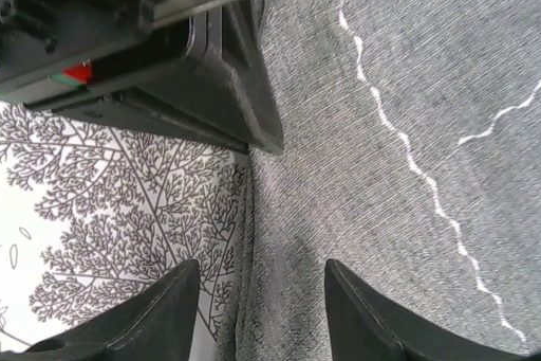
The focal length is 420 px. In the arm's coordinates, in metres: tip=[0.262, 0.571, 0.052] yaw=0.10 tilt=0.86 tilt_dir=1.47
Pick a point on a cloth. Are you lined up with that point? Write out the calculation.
Cloth: at (436, 83)
Where the gripper would land, going straight down: (247, 258)
Gap right in the image ~ 0.082 m
Gap up in the image ~ 0.075 m
Image right, in the arm's axes = (cos(yaw), sin(yaw)) = (cos(0.10), sin(0.10)) = (0.995, 0.100)
Image up, in the arm's axes = (-sin(yaw), cos(yaw)) = (-0.100, 0.995)
Move = gap right * image right + gap up * image up = 0.082 * (0.995, 0.100) + 0.075 * (-0.100, 0.995) = (0.074, 0.083) m
Goal = tip + move = (0.262, 0.571) + (0.074, 0.083) = (0.336, 0.654) m
Length of the move = sqrt(0.074**2 + 0.083**2) = 0.111 m
Lined up (within 0.02 m)? 0.111 >= 0.02, so no
